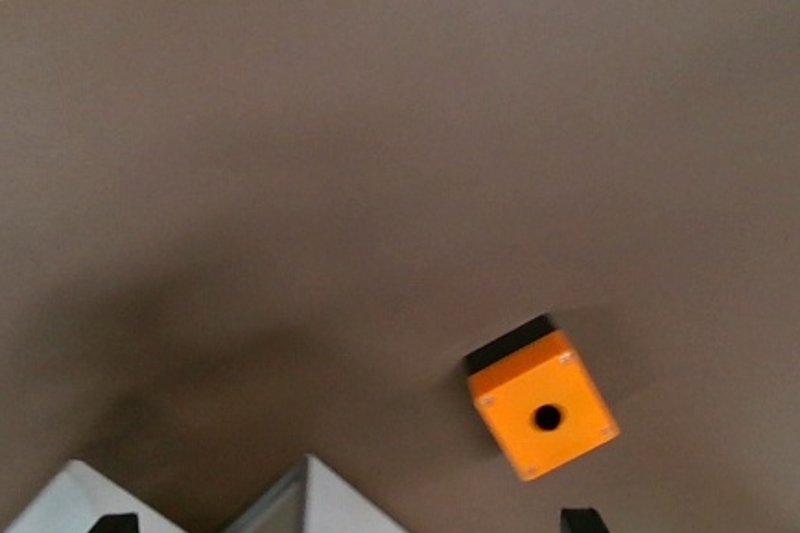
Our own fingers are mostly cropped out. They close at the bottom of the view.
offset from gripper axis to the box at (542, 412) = Right 11.4 centimetres, down 8.2 centimetres.
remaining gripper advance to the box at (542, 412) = 32.3 centimetres.
